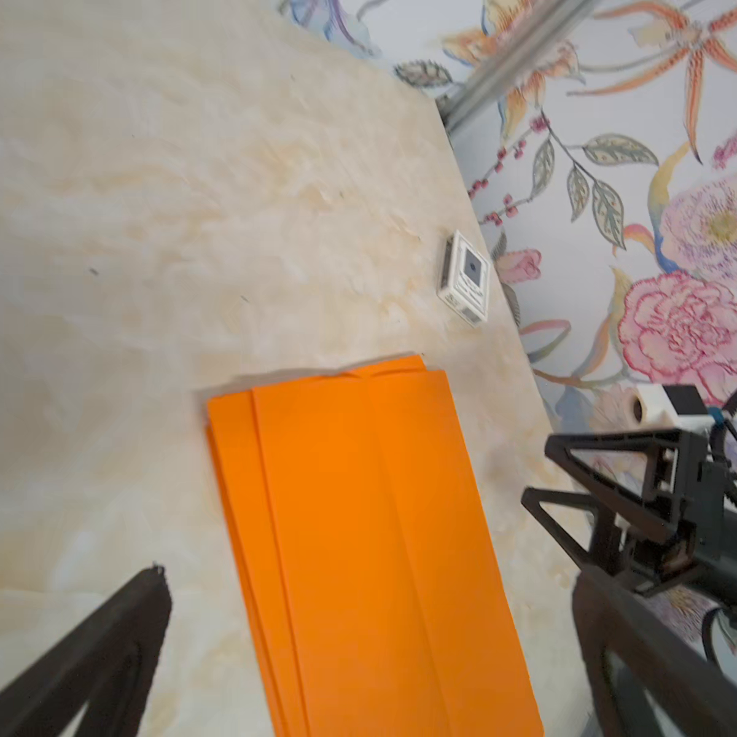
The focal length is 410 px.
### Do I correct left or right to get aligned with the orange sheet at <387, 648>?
Looks like right.

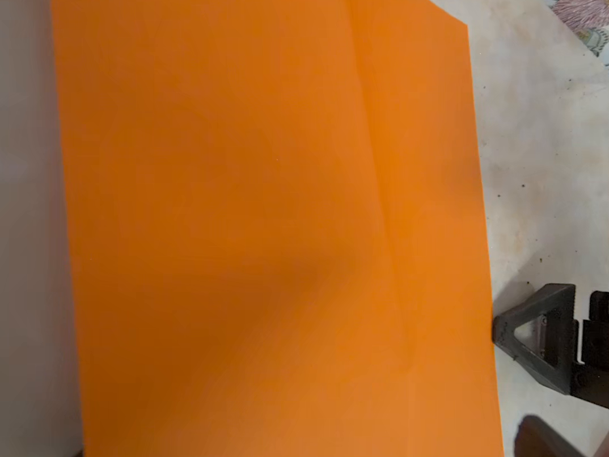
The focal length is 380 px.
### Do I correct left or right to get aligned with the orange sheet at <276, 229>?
Looks like left.

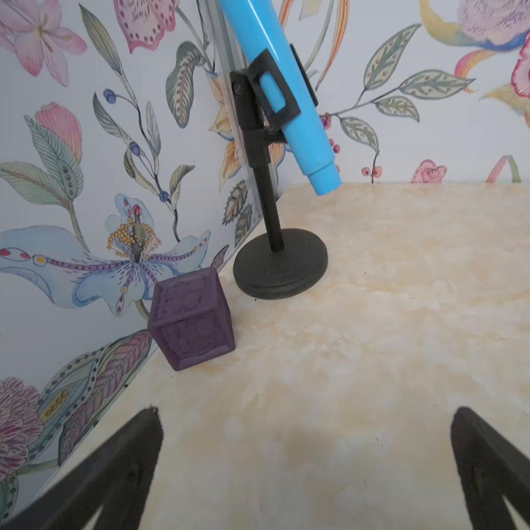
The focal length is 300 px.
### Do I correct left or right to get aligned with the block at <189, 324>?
Looks like left.

